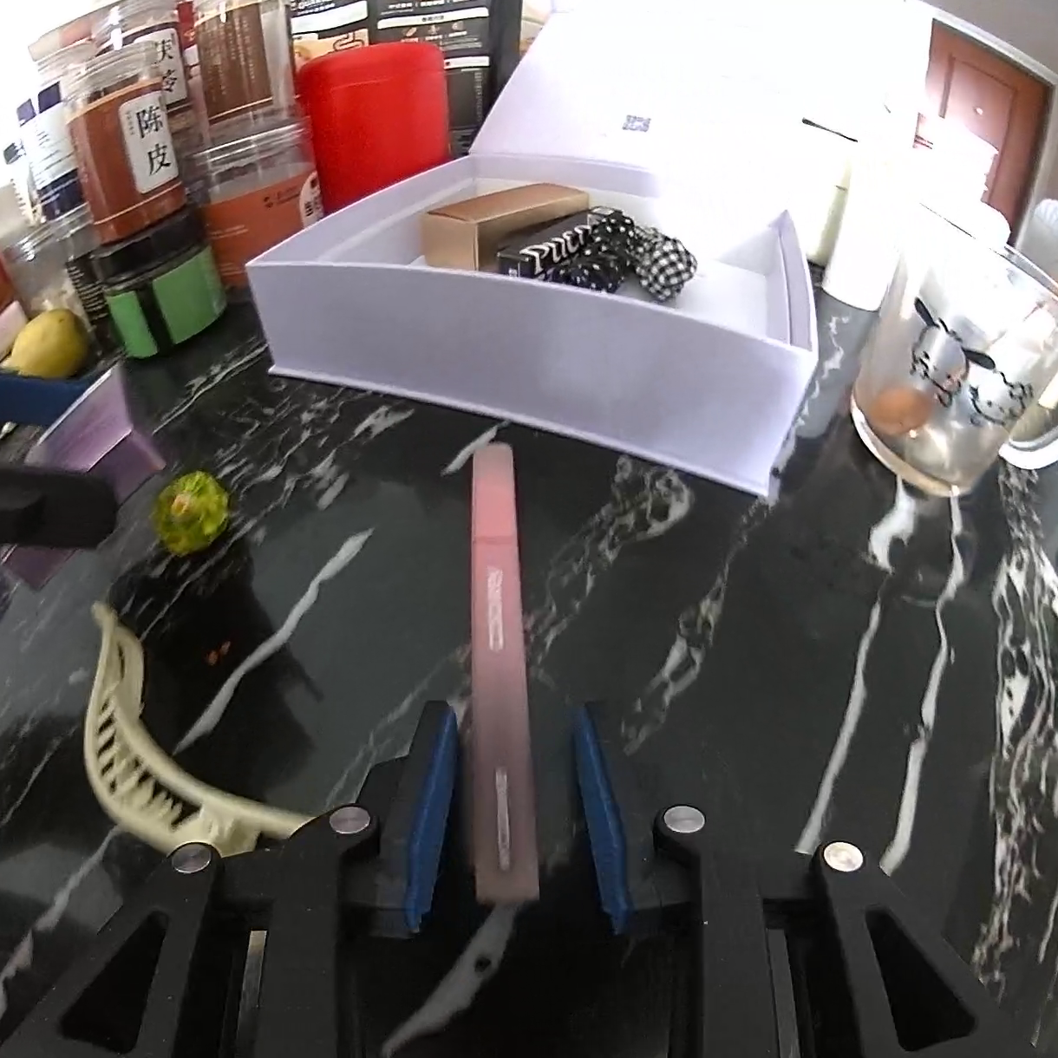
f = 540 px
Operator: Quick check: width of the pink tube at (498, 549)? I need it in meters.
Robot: 0.014
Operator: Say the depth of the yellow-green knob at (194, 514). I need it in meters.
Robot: 0.145
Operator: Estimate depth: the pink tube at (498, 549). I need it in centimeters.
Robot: 15.2
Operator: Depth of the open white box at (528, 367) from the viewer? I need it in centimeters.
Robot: 17.4
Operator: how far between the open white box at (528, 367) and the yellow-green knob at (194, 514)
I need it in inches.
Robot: 4.8
